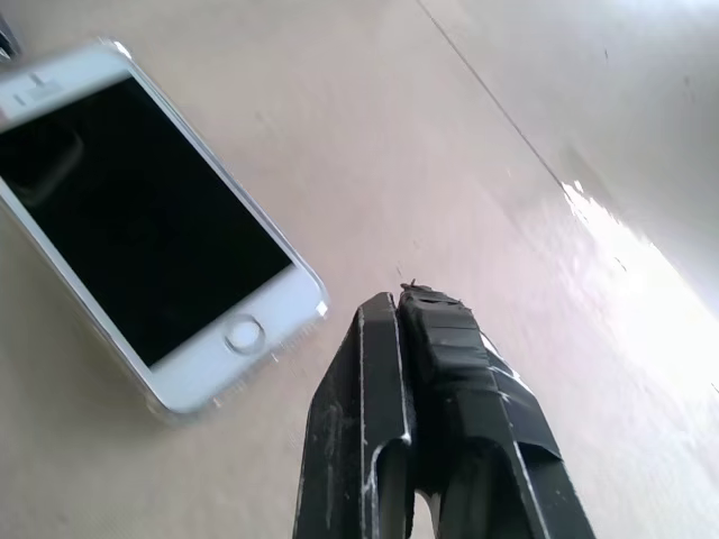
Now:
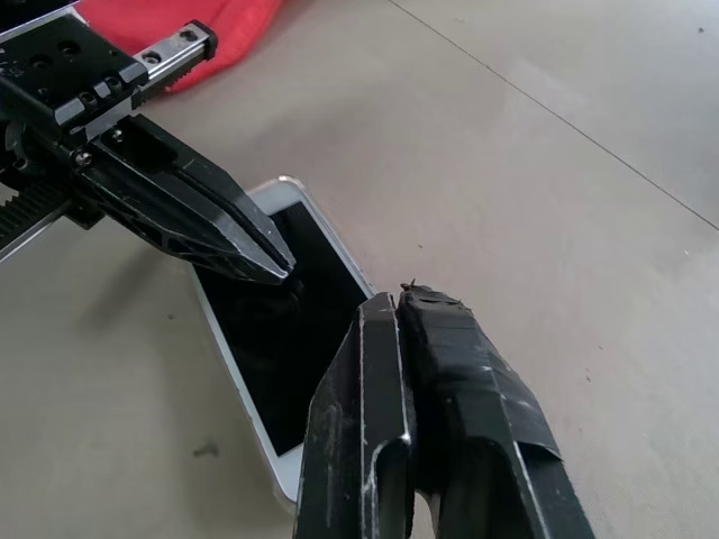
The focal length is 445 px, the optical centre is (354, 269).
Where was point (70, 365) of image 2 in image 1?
out of view
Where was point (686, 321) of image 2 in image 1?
[491, 236]
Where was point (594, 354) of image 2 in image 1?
[409, 254]
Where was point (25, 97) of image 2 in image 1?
out of view
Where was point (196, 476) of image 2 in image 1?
out of view
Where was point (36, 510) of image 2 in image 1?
out of view
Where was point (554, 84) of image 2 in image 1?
out of view
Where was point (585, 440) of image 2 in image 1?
hidden
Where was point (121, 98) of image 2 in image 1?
out of view
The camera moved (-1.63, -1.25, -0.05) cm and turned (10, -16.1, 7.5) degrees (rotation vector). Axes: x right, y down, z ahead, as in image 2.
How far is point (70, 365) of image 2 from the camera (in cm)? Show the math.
Same point in image 1: out of view, so can't triangulate
Estimated depth: about 16.2 cm
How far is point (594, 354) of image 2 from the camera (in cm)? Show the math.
Same point in image 1: (409, 254)
Lens distortion: small
Without the rotation = (409, 254) rotated by (-10, 16.1, -7.5) degrees = (548, 318)
Disparity in x = 548 - 594 = -46 px
Pixels from centre = 548 - 354 = 194 px
Depth = (focal length * move right - pixels from centre * move ahead) / disparity = (445 * (-1.63) - 194 * (-0.05)) / (-46) = (-725.35 - (-9.7)) / (-46) = -715.65 / (-46) = 15.6 cm
